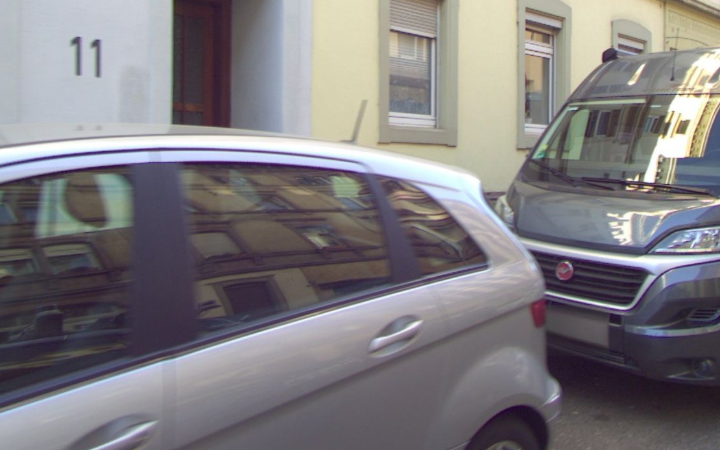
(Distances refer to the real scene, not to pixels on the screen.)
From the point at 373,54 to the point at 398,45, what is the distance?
66 centimetres

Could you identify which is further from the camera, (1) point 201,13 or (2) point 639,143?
(1) point 201,13

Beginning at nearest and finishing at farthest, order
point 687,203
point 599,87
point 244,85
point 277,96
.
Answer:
point 687,203 < point 599,87 < point 277,96 < point 244,85

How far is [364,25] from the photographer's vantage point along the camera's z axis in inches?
274

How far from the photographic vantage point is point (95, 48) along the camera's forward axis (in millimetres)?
5072

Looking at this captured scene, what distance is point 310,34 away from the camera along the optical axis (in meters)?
6.48

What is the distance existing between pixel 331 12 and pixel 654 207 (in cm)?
393

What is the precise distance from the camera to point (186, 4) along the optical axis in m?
6.81

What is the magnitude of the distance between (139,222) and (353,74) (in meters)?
4.36

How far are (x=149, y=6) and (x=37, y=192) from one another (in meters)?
4.37

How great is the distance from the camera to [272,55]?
21.1 ft

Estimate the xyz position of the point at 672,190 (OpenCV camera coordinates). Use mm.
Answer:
(2045, -218, 4268)

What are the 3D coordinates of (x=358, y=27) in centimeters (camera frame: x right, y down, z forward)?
(-2, -208, 688)

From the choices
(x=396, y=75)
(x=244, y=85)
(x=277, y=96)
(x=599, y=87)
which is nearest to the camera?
(x=599, y=87)

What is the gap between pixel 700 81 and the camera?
487 centimetres

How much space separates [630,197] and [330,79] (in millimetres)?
3494

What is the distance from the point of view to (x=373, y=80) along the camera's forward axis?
23.4ft

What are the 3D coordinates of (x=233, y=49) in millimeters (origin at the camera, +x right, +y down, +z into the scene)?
(-1403, -1875, 6985)

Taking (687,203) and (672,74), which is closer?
(687,203)

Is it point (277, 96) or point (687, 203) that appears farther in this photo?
point (277, 96)

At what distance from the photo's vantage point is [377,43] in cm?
713

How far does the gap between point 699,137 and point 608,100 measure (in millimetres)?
2831

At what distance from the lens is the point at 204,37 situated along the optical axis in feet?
23.0
